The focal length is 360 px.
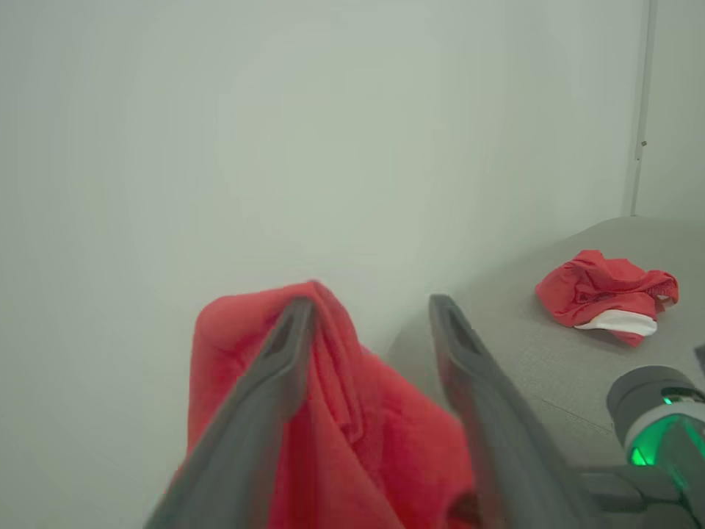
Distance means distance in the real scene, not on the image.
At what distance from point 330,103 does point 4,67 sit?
439 mm

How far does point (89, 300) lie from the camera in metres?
0.508

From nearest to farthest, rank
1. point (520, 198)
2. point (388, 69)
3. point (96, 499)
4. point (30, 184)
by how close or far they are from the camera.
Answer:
point (30, 184) → point (96, 499) → point (388, 69) → point (520, 198)

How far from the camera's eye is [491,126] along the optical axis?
35.90 inches

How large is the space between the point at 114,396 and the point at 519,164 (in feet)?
3.584

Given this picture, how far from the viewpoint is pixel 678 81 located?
1.215 m

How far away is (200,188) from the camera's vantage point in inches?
22.20

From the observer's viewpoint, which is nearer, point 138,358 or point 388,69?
point 138,358

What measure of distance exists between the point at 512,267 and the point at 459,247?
11.73 inches

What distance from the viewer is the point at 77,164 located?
477 mm

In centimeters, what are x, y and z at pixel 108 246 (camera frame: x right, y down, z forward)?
(-33.2, -2.5, 50.9)

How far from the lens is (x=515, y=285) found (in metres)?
0.736

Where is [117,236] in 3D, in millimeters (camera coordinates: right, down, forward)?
(-323, -39, 514)

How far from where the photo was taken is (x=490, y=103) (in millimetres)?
890

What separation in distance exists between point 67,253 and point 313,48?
48.9 cm

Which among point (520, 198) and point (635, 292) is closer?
point (635, 292)

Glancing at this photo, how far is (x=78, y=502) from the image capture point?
53.7cm

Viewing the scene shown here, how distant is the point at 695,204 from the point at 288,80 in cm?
156.2

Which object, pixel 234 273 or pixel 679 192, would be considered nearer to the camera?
pixel 234 273

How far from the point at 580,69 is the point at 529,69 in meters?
0.326

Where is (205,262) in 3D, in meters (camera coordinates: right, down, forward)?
(-0.231, -0.003, 0.587)

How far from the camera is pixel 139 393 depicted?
0.563m

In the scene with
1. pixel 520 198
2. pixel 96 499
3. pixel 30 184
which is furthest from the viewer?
pixel 520 198
